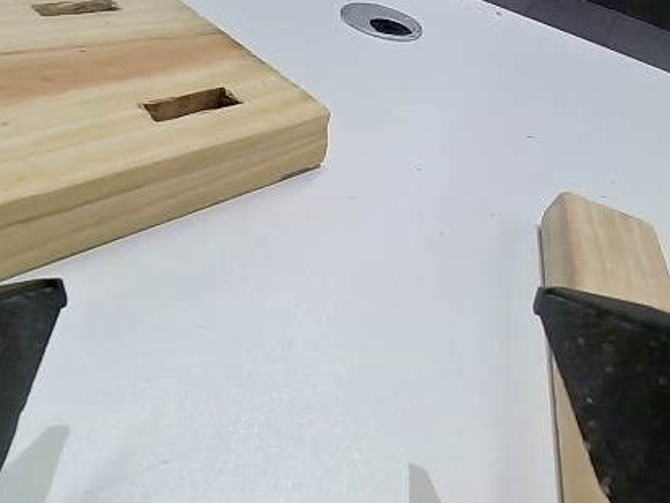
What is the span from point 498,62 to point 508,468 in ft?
0.939

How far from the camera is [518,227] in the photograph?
8.37 inches

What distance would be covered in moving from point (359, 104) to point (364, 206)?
8.4cm

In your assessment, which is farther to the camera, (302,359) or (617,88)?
(617,88)

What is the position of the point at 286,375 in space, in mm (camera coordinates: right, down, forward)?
(-14, 35, 137)

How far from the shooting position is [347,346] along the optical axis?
14.9 centimetres

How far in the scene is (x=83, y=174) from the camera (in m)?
0.141

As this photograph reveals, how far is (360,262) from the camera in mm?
177

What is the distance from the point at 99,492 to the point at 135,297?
0.182ft

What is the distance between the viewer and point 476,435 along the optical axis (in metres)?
0.138

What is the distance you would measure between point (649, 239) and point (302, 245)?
12.6 cm

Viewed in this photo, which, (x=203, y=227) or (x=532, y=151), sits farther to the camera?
(x=532, y=151)

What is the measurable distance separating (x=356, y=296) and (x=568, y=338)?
83 millimetres

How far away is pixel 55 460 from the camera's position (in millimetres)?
107

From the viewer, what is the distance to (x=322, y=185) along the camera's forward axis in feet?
0.667

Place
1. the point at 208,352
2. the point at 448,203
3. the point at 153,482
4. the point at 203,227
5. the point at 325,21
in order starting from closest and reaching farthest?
the point at 153,482, the point at 208,352, the point at 203,227, the point at 448,203, the point at 325,21

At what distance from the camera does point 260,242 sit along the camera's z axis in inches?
6.75

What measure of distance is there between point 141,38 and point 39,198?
106mm

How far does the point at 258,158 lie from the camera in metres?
0.183

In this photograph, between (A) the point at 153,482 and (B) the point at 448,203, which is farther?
(B) the point at 448,203

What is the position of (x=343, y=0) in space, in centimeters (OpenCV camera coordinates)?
(0.5, -18.0, 36.0)

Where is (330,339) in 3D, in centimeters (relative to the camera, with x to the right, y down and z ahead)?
(-0.2, 2.7, 15.0)

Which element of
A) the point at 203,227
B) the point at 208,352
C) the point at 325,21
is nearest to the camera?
the point at 208,352
